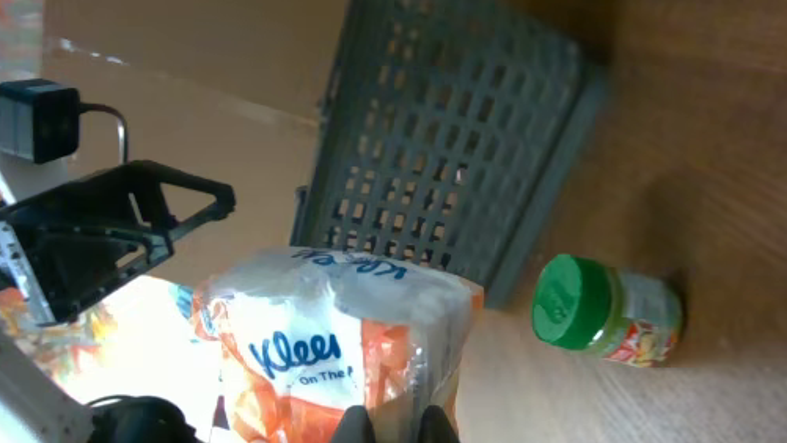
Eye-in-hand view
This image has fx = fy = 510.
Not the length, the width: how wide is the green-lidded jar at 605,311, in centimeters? ~5.9 cm
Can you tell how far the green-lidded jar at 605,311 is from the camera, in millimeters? ~336 mm
